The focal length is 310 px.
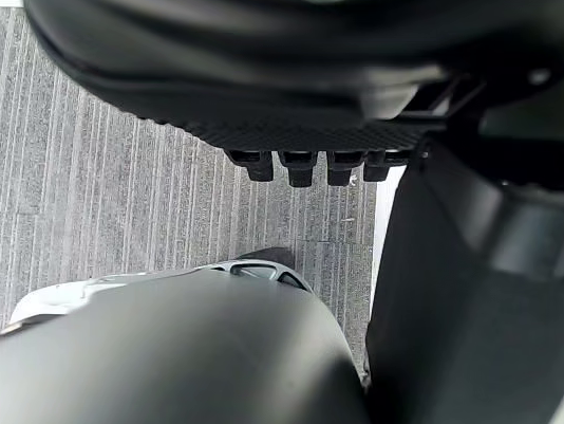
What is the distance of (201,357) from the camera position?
68mm

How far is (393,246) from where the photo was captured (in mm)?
63

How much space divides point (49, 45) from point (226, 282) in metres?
0.062

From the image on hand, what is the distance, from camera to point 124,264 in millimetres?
617

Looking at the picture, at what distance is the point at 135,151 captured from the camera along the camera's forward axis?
64.6 centimetres

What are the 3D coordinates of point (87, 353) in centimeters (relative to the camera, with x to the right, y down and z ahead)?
(-3.9, 2.8, 6.6)

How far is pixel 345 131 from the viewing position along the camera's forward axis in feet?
0.225

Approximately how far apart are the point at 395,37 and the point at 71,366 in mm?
80

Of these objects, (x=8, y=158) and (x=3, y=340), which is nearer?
(x=3, y=340)

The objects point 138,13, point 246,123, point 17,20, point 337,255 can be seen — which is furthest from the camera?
point 17,20

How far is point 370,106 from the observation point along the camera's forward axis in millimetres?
55

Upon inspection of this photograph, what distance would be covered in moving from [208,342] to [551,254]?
66 mm

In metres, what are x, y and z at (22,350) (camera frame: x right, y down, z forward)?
(-0.051, 0.028, 0.066)

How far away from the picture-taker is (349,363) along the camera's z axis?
0.079m

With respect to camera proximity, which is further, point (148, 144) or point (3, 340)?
point (148, 144)

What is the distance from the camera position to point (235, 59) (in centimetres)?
5.1

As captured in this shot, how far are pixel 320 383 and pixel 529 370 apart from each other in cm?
4.1

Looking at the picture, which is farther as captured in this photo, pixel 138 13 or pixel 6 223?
pixel 6 223

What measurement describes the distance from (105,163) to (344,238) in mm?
477

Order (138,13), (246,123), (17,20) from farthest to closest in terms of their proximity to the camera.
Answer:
(17,20) → (246,123) → (138,13)

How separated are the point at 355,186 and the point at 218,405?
57.3 cm

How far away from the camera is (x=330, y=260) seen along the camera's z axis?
59.2 centimetres

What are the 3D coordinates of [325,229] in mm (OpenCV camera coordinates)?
(85, 35, 599)
